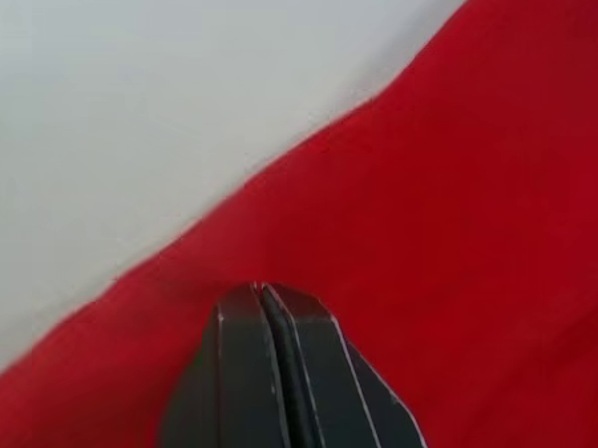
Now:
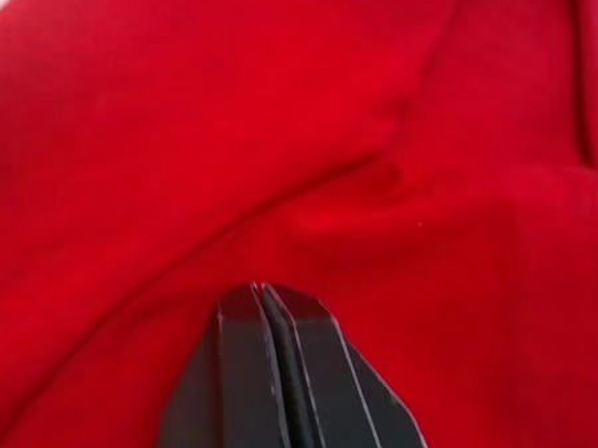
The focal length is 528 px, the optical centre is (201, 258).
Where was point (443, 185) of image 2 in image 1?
out of view
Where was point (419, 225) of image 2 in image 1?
out of view
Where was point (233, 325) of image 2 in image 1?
on the gripper
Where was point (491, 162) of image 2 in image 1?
out of view
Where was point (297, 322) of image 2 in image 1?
on the gripper
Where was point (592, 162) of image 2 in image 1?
out of view
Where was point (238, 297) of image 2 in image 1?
on the gripper
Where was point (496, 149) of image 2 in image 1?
out of view
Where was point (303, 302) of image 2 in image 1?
on the gripper
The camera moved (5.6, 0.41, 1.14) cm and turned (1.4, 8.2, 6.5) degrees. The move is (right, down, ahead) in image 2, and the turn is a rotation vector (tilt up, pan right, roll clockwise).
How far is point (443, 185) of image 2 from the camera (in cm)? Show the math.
Match in image 1: out of view, so can't triangulate
Depth by eye ≈ 10.5 cm
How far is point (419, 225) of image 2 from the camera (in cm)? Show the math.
Match in image 1: out of view, so can't triangulate
Depth by eye ≈ 9.9 cm
